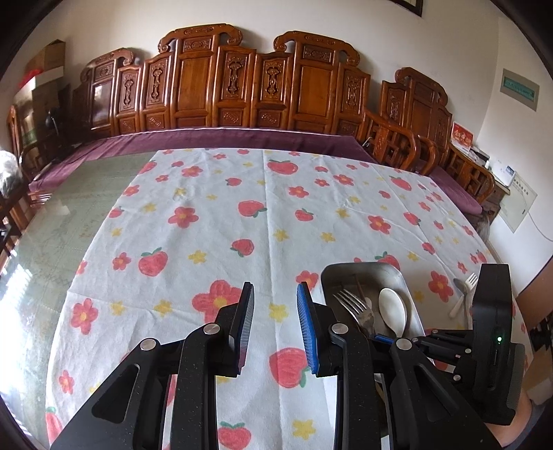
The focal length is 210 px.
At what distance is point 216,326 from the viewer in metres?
0.081

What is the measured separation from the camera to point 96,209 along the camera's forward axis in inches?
13.54

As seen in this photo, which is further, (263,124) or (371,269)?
(263,124)

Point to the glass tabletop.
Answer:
[62, 225]

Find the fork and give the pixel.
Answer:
[356, 304]

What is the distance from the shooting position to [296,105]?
41.40 inches

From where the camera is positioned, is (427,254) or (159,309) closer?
(159,309)

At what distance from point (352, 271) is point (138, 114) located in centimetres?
143.0

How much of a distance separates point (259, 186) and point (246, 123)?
0.849 metres

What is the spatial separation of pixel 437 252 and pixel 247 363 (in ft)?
1.415

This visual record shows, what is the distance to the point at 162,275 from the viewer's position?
0.267m

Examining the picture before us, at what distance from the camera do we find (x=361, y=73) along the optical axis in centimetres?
94.0

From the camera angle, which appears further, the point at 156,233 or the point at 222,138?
the point at 222,138

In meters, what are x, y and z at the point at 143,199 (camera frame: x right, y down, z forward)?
(-0.279, -0.075, 0.379)

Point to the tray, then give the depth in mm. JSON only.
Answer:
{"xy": [363, 270], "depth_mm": 262}

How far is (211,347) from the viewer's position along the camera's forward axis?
0.071 metres

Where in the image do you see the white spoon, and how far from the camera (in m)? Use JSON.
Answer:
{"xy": [392, 308], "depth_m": 0.234}

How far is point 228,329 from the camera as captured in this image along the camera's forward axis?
3.25 inches

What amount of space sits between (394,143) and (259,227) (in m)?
0.855

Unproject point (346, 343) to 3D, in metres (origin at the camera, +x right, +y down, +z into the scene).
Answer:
(0.026, 0.040, 0.068)

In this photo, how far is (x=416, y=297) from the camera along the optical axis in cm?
28.5
